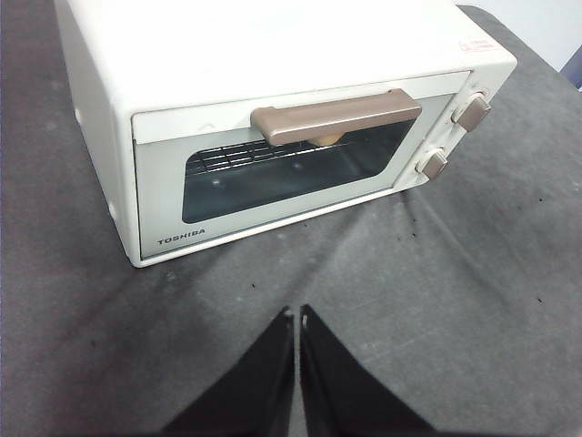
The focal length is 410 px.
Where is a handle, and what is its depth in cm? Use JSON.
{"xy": [307, 122], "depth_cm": 27.2}
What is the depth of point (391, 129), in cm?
42.6
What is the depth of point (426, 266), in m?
0.483
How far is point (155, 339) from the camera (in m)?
0.353
